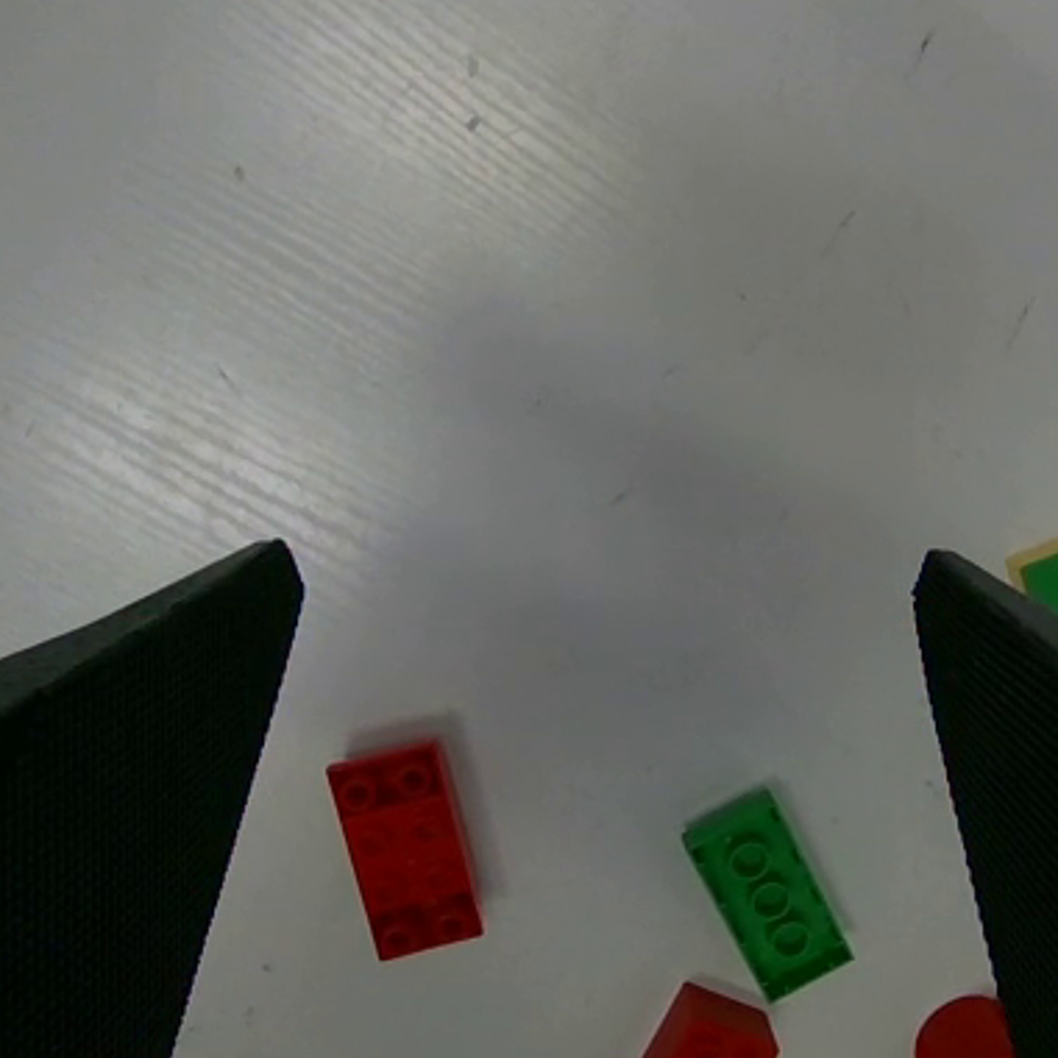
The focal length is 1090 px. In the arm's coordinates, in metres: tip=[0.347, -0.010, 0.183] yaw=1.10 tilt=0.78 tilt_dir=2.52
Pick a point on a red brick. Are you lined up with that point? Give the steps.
Red brick: pixel (405, 853)
Going straight down, the gripper lands at: (542, 426)
Error right in the picture ≈ -0.040 m
Error up in the picture ≈ -0.121 m
Picture right, in the arm's axes = (cos(yaw), sin(yaw)) = (cos(1.10), sin(1.10)) = (0.454, 0.891)
Picture up, in the arm's axes = (-sin(yaw), cos(yaw)) = (-0.891, 0.454)
Move = error right · picture right + error up · picture up = -0.040 · (0.454, 0.891) + (-0.121) · (-0.891, 0.454) = (0.090, -0.091) m
Goal = tip + move = (0.347, -0.010) + (0.090, -0.091) = (0.437, -0.101) m
Length of the move = √(0.090² + (-0.091)²) = 0.128 m
Lined up (within 0.02 m)? 0.128 ≥ 0.02, so no
